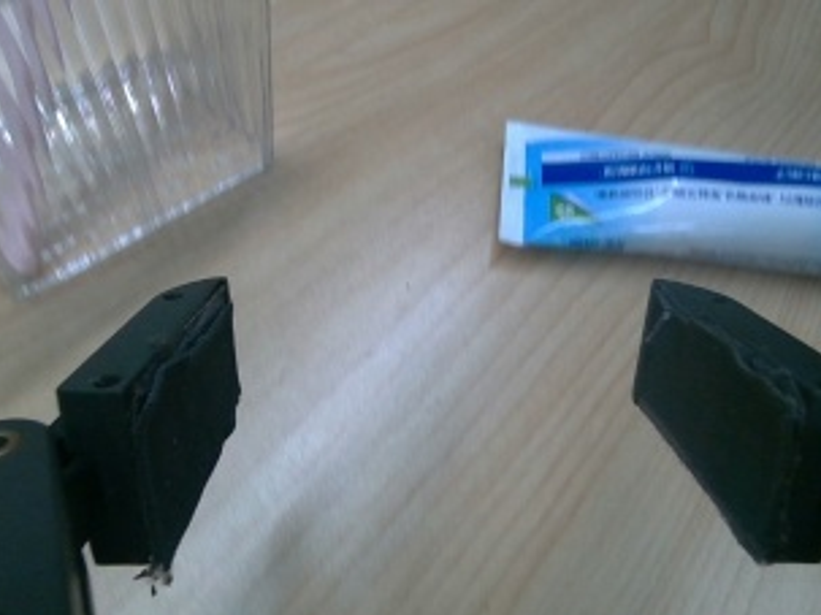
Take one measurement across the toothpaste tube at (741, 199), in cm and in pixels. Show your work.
True span ≈ 3.6 cm
Endpoints: (735, 263), (746, 157)
Apparent span = √((746 - 735)² + (263 - 157)²) = 107 px
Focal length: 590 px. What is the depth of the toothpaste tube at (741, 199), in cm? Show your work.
Depth = focal length · true span / apparent span = 590 · 3.6 / 107 = 19.9 cm
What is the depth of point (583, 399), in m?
0.181
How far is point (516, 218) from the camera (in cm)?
20.3
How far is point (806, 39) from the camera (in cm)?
29.0
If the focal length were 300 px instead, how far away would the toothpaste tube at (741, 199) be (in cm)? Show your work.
Depth = focal length · true span / apparent span = 300 · 3.6 / 107 = 10.1 cm
